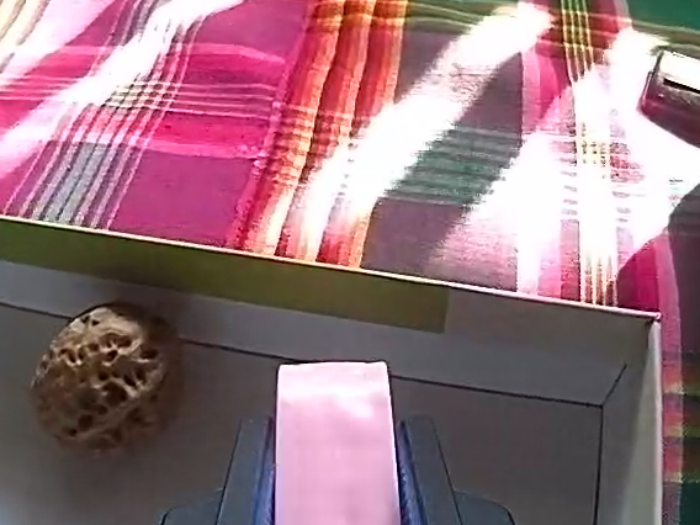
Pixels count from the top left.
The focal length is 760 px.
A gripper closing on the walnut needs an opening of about 26mm.
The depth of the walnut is 131mm.
